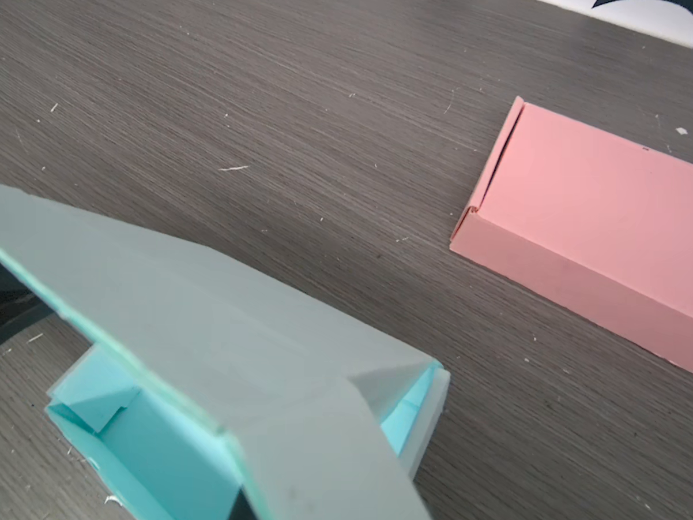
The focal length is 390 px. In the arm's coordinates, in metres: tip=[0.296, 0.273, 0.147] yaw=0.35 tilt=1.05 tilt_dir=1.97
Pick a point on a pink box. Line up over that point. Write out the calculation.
Pink box: pixel (631, 235)
Spot straight below the gripper: (324, 479)
Error right in the picture ≈ 0.178 m
Error up in the picture ≈ 0.109 m
Picture right, in the arm's axes = (cos(yaw), sin(yaw)) = (cos(0.35), sin(0.35)) = (0.939, 0.343)
Picture up, in the arm's axes = (-sin(yaw), cos(yaw)) = (-0.343, 0.939)
Move = error right × picture right + error up × picture up = 0.178 × (0.939, 0.343) + 0.109 × (-0.343, 0.939) = (0.130, 0.163) m
Goal = tip + move = (0.296, 0.273) + (0.130, 0.163) = (0.426, 0.436) m
Length of the move = √(0.130² + 0.163²) = 0.208 m
Already lined up (within 0.02 m)? 0.208 ≥ 0.02, so no
